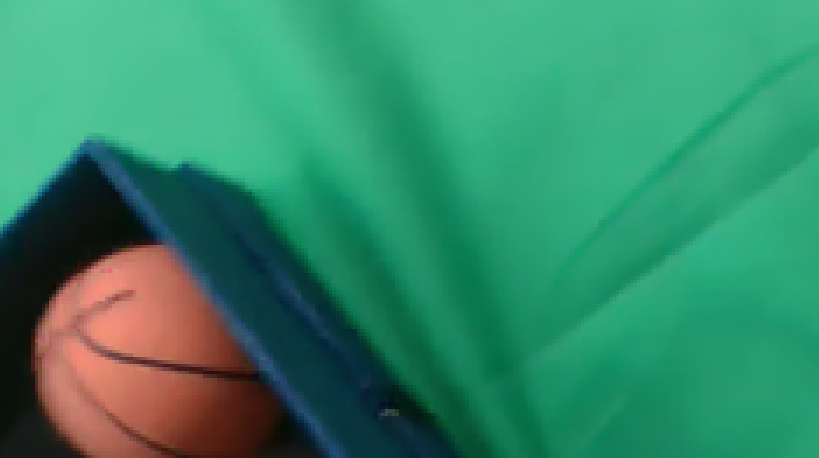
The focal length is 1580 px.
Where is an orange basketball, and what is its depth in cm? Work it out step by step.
Pixel: (162, 407)
Edge pixels: (63, 432), (224, 326)
Apparent span = √((224 - 63)² + (432 - 326)²) = 193 px
Actual span ≈ 4.7 cm
Distance from the camera = focal length · actual span / apparent span = 1580 · 4.7 / 193 = 38.5 cm
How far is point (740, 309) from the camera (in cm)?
38.2
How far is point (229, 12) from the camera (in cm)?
42.5
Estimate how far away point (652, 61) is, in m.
0.389
